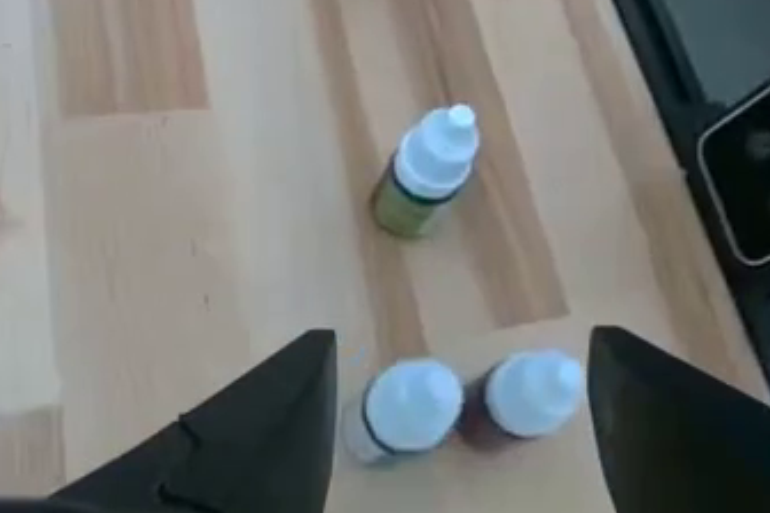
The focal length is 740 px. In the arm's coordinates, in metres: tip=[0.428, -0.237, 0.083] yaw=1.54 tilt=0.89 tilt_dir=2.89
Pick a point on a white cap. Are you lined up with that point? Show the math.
White cap: pixel (537, 381)
Where the gripper would land if it went straight down: (392, 441)
Error right in the image ≈ 0.028 m
Error up in the image ≈ 0.012 m
Image right, in the arm's axes = (cos(yaw), sin(yaw)) = (cos(1.54), sin(1.54)) = (0.031, 1.000)
Image up, in the arm's axes = (-sin(yaw), cos(yaw)) = (-1.000, 0.031)
Move = error right × image right + error up × image up = 0.028 × (0.031, 1.000) + 0.012 × (-1.000, 0.031) = (-0.011, 0.028) m
New position = tip + move = (0.428, -0.237) + (-0.011, 0.028) = (0.417, -0.209) m
Distance to move = √((-0.011)² + 0.028²) = 0.030 m
Lined up (within 0.02 m)? 0.030 ≥ 0.02, so no
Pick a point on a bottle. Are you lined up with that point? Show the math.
Bottle: pixel (429, 168)
Where the gripper would land if it went straight down: (392, 441)
Error right in the image ≈ 0.006 m
Error up in the image ≈ 0.061 m
Image right, in the arm's axes = (cos(yaw), sin(yaw)) = (cos(1.54), sin(1.54)) = (0.031, 1.000)
Image up, in the arm's axes = (-sin(yaw), cos(yaw)) = (-1.000, 0.031)
Move = error right × image right + error up × image up = 0.006 × (0.031, 1.000) + 0.061 × (-1.000, 0.031) = (-0.061, 0.008) m
New position = tip + move = (0.428, -0.237) + (-0.061, 0.008) = (0.367, -0.229) m
Distance to move = √((-0.061)² + 0.008²) = 0.062 m
Lined up (within 0.02 m)? 0.062 ≥ 0.02, so no
